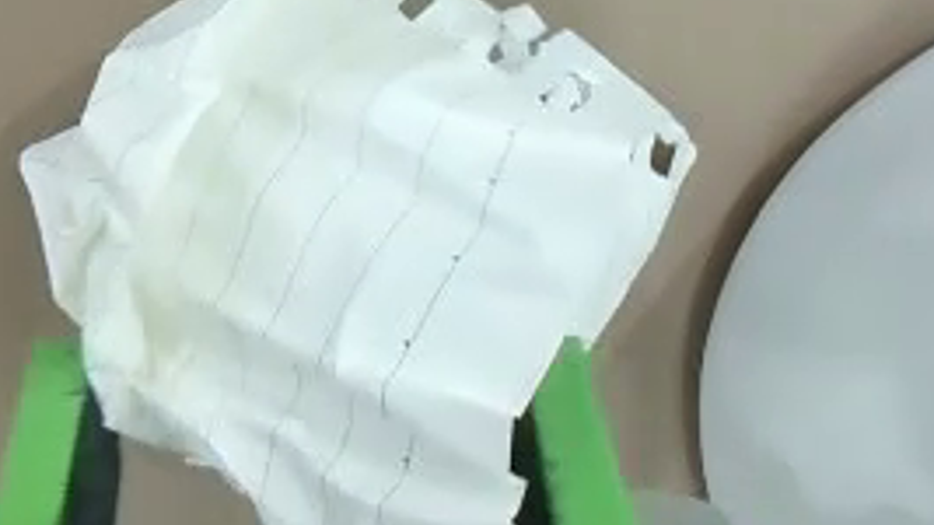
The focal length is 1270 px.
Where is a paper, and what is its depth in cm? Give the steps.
Position in the image: (341, 197)
Opposite edges: (246, 490), (580, 41)
Size in the image = sqrt((580 - 246)**2 + (490 - 41)**2) = 560 px
Actual size ~ 5.9 cm
Depth = focal length * actual size / size in the image = 1270 * 5.9 / 560 = 13.4 cm
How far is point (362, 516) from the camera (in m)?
0.12
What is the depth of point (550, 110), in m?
0.13
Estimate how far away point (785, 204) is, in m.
0.18
